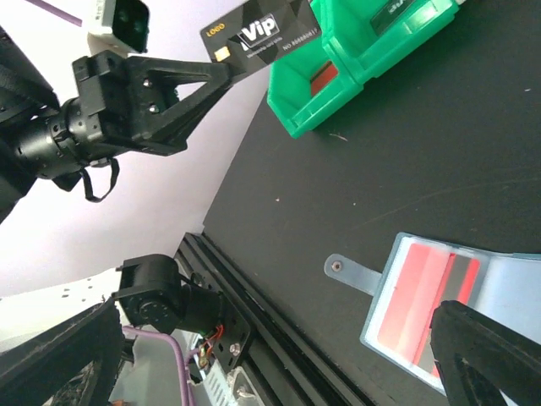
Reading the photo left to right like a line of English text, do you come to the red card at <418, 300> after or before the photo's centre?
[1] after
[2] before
[1] after
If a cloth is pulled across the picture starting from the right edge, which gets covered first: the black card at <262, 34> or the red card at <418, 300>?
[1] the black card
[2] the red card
[2] the red card
